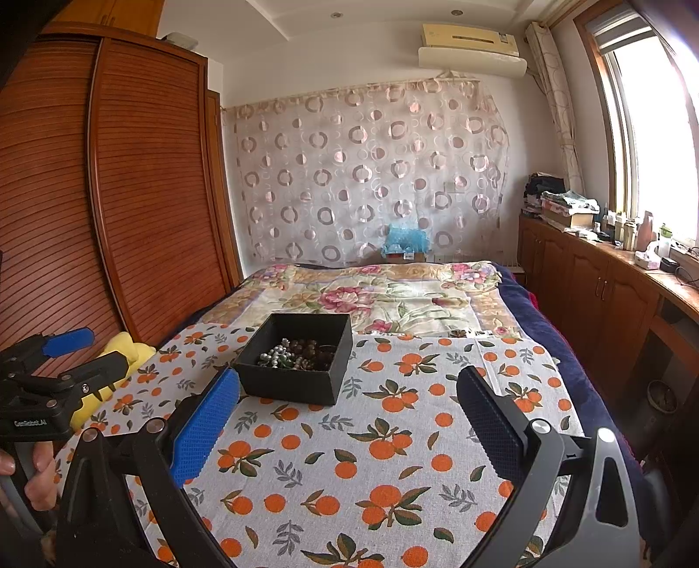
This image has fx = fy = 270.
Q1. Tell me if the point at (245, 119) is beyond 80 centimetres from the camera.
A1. Yep.

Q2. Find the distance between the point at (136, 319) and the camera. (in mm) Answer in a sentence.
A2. In camera coordinates, the point at (136, 319) has a depth of 790 millimetres.

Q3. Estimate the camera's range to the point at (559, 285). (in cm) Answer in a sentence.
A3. The point at (559, 285) has a depth from the camera of 128.6 centimetres.

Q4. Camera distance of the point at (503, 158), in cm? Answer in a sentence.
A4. The depth of the point at (503, 158) is 164.4 centimetres.

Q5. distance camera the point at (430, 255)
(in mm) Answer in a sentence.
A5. Along the camera's viewing axis, the point at (430, 255) is 2049 millimetres out.

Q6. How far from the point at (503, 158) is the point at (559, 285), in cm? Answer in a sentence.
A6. From the point at (559, 285) to the point at (503, 158) it is 106.4 centimetres.

